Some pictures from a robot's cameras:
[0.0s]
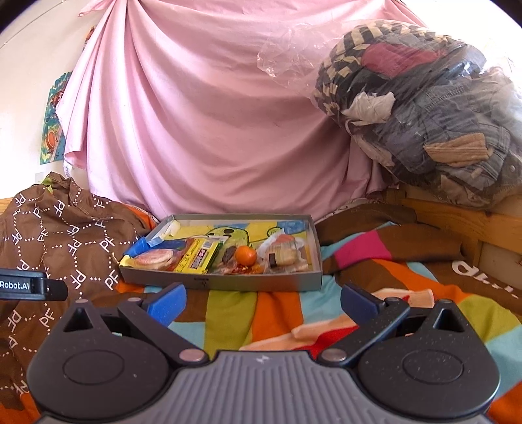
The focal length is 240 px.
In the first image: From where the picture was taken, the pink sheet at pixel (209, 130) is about 602 mm away.
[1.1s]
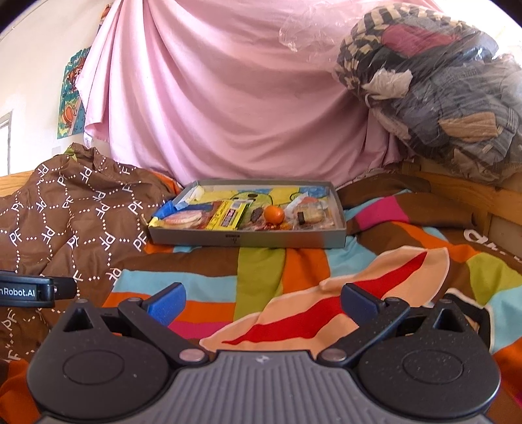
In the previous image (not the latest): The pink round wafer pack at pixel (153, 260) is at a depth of 376 mm.
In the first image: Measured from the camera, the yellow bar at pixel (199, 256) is 403 mm away.
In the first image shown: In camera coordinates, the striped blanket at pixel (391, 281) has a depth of 290 mm.
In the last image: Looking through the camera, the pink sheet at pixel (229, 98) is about 598 mm away.
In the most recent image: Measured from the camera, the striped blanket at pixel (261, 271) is 355 mm away.
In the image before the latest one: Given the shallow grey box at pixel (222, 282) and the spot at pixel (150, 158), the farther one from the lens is the spot at pixel (150, 158).
